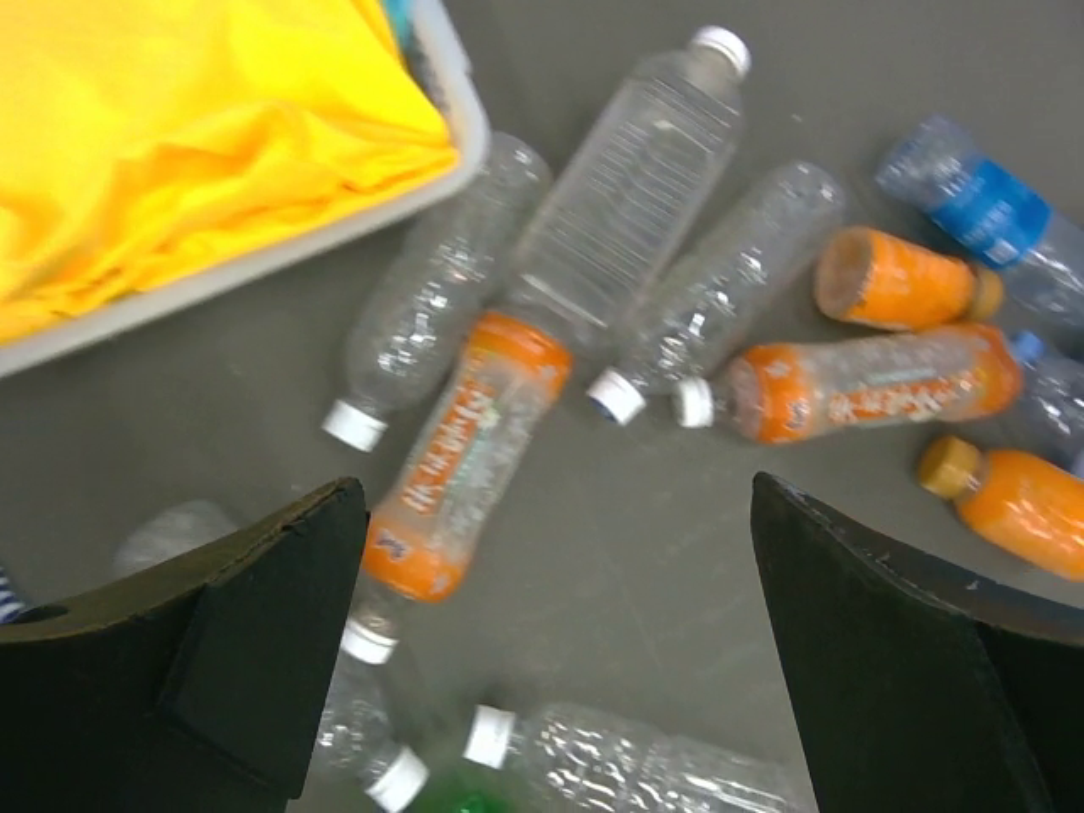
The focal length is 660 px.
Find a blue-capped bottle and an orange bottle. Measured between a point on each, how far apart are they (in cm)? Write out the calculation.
Blue-capped bottle: pixel (935, 170), depth ≈ 44.0 cm
Orange bottle: pixel (1018, 500), depth ≈ 41.5 cm
Difference in the image plane ≈ 22.2 cm
Depth difference = 44.0 - 41.5 = 2.5 cm
Total distance = √(difference in the image plane² + depth difference²) = √(22.2² + 2.5²) = 22.3 cm
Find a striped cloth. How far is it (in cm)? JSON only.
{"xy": [9, 602], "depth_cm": 39.3}
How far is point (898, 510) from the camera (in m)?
0.461
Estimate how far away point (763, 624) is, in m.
0.442
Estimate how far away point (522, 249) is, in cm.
38.5
